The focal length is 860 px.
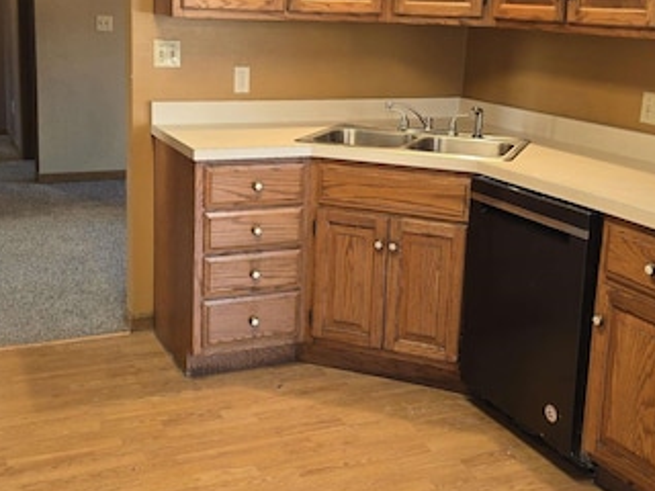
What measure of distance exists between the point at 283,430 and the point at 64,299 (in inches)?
62.1

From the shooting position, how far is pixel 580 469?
108 inches

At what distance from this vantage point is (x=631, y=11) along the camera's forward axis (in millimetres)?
2731

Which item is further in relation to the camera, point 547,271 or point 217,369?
point 217,369

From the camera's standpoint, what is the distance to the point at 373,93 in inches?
154

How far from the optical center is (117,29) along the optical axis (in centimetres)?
643

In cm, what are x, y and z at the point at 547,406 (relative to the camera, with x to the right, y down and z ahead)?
(69, 50, 276)

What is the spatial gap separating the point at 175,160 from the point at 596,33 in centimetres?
159

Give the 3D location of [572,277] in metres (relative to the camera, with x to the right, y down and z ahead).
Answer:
(0.73, 0.09, 2.59)

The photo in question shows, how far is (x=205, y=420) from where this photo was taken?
299cm

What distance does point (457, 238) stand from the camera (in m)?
3.08

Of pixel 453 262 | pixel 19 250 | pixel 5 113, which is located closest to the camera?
pixel 453 262

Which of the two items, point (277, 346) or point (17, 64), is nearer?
point (277, 346)

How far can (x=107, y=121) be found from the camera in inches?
254

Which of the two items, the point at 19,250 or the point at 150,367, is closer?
the point at 150,367

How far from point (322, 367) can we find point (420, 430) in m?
0.59

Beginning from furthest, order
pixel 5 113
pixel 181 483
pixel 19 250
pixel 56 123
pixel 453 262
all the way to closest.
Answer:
pixel 5 113
pixel 56 123
pixel 19 250
pixel 453 262
pixel 181 483

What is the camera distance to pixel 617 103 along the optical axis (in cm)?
323

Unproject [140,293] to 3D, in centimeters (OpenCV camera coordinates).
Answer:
(-80, 20, 372)

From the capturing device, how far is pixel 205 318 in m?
3.23

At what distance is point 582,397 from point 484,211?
0.69 metres

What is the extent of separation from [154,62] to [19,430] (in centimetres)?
151

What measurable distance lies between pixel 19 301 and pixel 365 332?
5.60 ft
